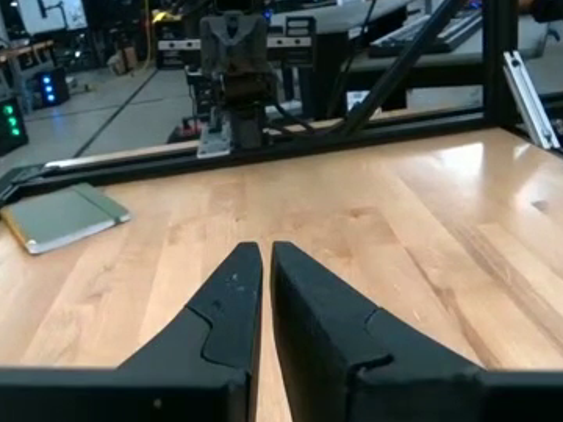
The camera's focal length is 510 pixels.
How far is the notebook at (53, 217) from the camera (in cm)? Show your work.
Physical span ≈ 13.0 cm
Opposite edges: (14, 233), (108, 197)
Span in pixels = √((108 − 14)² + (233 − 197)²) = 101 px
Depth = focal length × physical span / span in pixels = 510 × 13.0 / 101 = 65.6 cm
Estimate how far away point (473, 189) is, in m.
0.551
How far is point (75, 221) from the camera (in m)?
0.637
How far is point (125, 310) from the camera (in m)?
0.445
